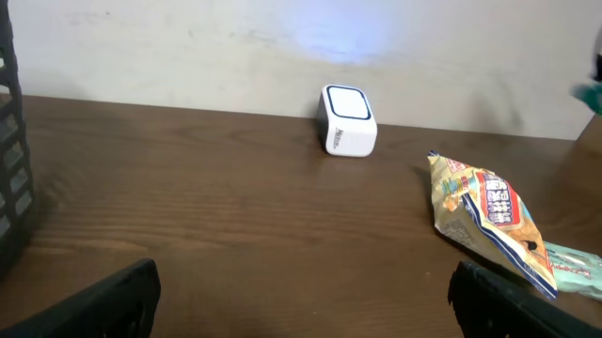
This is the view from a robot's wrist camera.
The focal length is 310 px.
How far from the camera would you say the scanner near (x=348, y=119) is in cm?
50.4
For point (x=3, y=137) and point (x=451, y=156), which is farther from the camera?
point (x=451, y=156)
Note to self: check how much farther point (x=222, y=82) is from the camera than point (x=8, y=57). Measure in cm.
36.4
